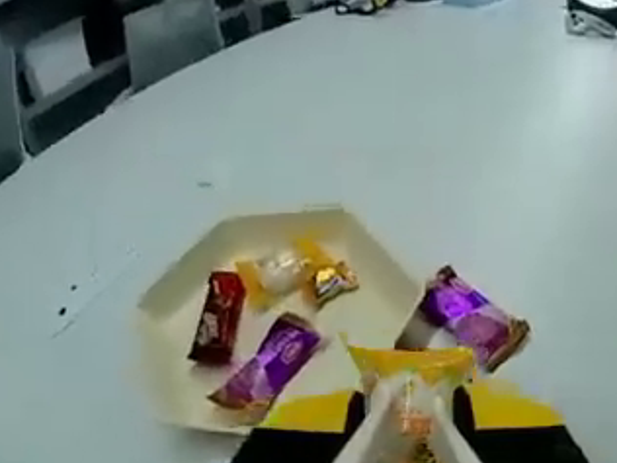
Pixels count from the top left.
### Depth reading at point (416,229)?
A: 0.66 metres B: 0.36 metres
B

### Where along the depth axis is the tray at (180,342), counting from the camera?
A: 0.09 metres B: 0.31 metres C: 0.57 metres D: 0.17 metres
B

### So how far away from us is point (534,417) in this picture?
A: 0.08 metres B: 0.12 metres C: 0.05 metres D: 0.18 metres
A

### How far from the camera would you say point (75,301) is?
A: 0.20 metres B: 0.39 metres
B

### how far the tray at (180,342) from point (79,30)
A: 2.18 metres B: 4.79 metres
A

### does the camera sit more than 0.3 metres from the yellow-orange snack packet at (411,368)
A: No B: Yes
A

